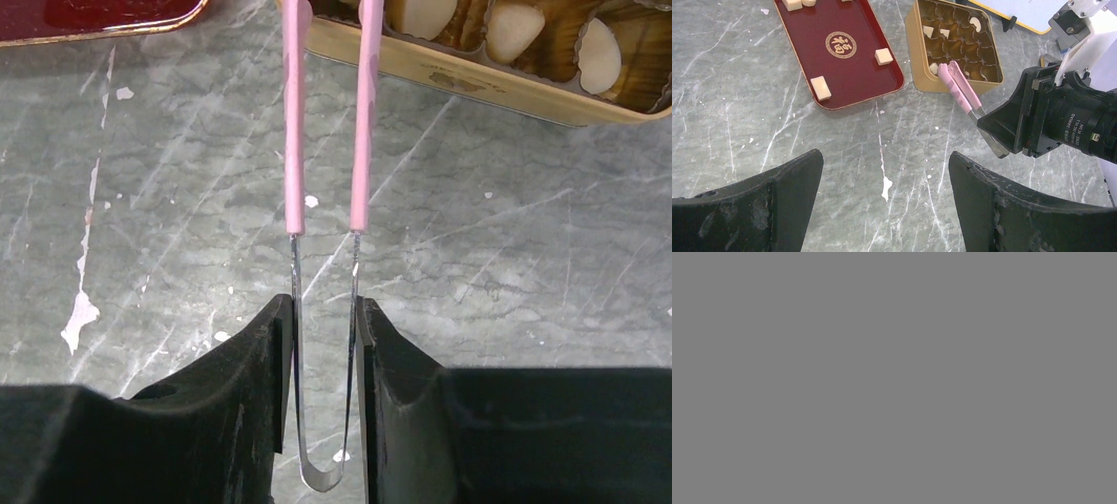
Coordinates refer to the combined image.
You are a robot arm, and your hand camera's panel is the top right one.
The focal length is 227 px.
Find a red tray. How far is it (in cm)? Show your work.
Pixel: (856, 79)
Endpoints: (798, 60), (880, 26)
Apparent span = √((880 - 798)² + (60 - 26)²) = 89 px
Physical span ≈ 16.7 cm
Distance from the camera = focal length × physical span / apparent span = 227 × 16.7 / 89 = 42.6 cm
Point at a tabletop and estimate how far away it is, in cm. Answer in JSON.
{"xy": [735, 105], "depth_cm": 32.3}
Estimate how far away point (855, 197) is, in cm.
34.8
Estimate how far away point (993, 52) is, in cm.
47.9
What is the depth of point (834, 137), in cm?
36.2
